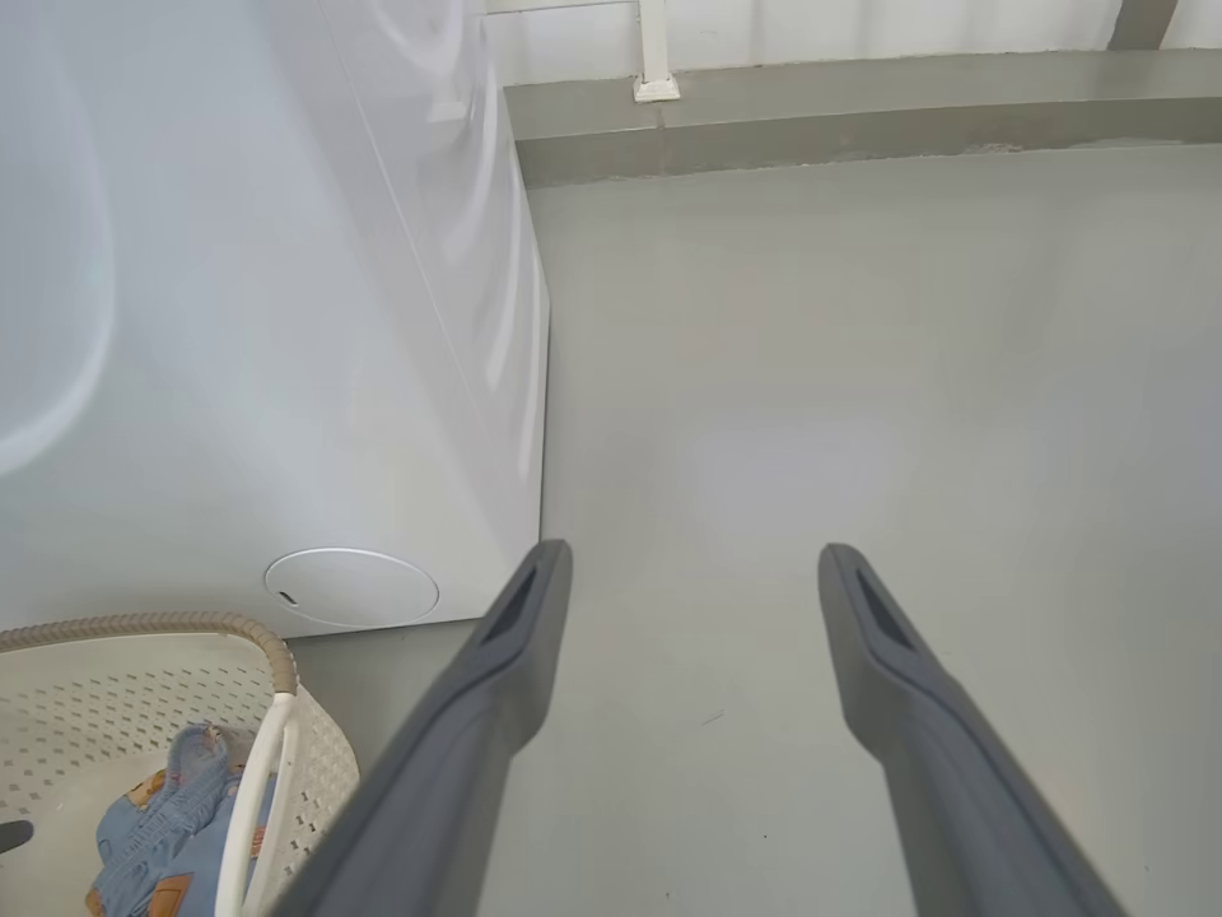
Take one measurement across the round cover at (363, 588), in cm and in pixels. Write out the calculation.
Real size ≈ 10.5 cm
Opposite edges: (266, 588), (438, 588)
Size in the image = 438 - 266 = 172 px
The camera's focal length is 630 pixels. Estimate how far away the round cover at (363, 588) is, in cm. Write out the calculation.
Depth = focal length * real size / size in the image = 630 * 10.5 / 172 = 38.5 cm
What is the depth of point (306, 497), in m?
0.337
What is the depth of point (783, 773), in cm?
39.6
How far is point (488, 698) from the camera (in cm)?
6.9
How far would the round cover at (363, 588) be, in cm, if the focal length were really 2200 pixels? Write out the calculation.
Depth = focal length * real size / size in the image = 2200 * 10.5 / 172 = 134.3 cm
